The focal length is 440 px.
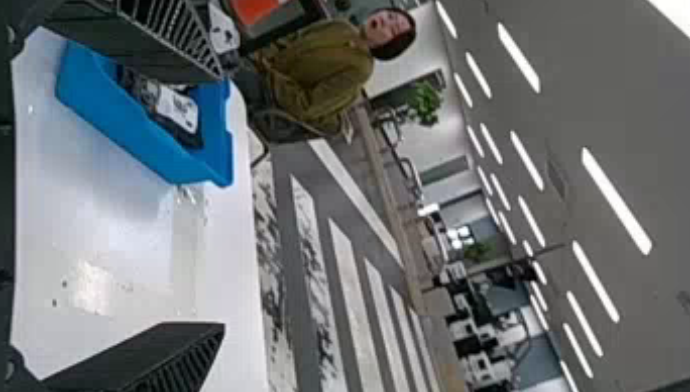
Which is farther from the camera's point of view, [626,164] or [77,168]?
[626,164]

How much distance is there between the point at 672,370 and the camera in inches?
172.56

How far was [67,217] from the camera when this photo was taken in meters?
0.441

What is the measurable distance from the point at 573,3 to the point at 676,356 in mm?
3638

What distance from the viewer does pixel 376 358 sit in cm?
384.0

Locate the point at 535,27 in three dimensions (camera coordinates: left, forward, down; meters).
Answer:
(-2.092, 4.638, -1.852)

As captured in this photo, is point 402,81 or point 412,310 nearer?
point 412,310

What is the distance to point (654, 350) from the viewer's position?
4.687 m

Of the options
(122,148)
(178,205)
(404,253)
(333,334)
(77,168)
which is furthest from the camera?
(404,253)

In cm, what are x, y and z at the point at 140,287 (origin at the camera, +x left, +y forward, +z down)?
(22.0, 49.0, 9.9)

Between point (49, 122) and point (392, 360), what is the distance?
4206 millimetres

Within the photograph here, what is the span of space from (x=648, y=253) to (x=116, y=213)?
4.724 metres

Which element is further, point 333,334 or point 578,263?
point 578,263

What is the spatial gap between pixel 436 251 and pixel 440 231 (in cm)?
38.7

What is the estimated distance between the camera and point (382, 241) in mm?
6370

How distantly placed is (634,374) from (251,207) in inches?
272.10

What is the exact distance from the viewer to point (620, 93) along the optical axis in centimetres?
340.2

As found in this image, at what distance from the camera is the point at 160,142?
1.730 ft

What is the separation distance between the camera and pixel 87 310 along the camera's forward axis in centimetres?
41.9

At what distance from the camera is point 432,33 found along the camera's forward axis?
26.003ft

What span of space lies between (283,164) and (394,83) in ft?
17.004

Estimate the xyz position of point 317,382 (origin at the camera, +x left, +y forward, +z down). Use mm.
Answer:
(155, 2583, 1099)

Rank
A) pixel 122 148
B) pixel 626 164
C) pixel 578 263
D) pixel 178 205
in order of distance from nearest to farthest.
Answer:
pixel 122 148 < pixel 178 205 < pixel 626 164 < pixel 578 263
